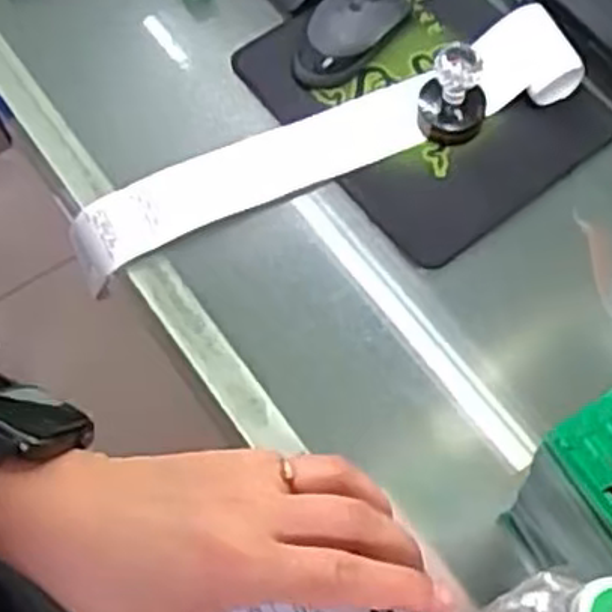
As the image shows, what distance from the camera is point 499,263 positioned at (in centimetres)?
70.3

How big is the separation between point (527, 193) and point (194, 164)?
25.1 cm

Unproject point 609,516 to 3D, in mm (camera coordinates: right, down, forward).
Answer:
(133, 92, 414)

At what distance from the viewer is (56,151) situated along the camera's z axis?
2.414 ft

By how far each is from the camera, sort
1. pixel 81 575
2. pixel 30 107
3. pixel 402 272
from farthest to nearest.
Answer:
pixel 30 107, pixel 402 272, pixel 81 575

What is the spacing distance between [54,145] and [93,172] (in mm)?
38

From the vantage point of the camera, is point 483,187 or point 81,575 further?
point 483,187

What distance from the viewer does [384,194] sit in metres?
0.716

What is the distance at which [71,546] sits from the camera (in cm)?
34.6

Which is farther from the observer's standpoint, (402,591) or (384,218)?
(384,218)

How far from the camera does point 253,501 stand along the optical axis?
0.361 meters

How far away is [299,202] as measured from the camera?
0.707 m

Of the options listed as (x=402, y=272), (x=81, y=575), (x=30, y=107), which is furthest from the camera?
(x=30, y=107)

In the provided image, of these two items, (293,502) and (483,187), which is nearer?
(293,502)

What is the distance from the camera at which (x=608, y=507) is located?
41.5 cm

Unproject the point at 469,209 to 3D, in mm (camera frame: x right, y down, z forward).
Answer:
(122, -72, 703)

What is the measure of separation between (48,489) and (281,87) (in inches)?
18.65

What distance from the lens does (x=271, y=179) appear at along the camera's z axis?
721mm

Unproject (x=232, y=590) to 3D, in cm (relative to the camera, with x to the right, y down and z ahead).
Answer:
(-2.6, 10.0, 33.6)

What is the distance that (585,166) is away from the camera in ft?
2.366

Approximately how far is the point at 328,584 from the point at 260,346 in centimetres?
36.1

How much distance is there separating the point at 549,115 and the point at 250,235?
0.253m

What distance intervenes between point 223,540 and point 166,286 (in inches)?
14.69
